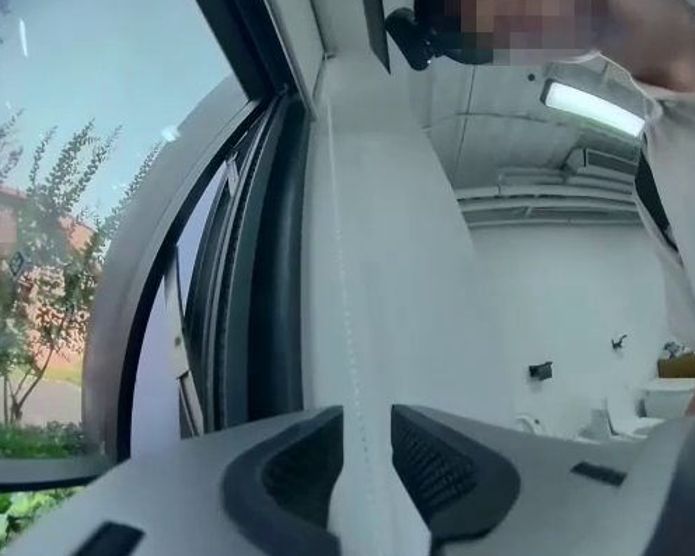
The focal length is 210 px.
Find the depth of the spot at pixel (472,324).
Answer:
Its depth is about 20.3 centimeters.
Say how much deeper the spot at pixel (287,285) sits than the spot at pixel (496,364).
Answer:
Close to 6.6 centimeters.
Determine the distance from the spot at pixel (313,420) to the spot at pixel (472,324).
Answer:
19.9 centimeters
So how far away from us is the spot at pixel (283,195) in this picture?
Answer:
It's about 30.4 centimeters away.
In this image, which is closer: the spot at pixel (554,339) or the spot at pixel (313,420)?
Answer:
Should be the spot at pixel (313,420).
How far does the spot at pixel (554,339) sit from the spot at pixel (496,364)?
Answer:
About 209.9 centimeters.
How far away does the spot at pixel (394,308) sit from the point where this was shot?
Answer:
Depth: 23.3 centimeters.
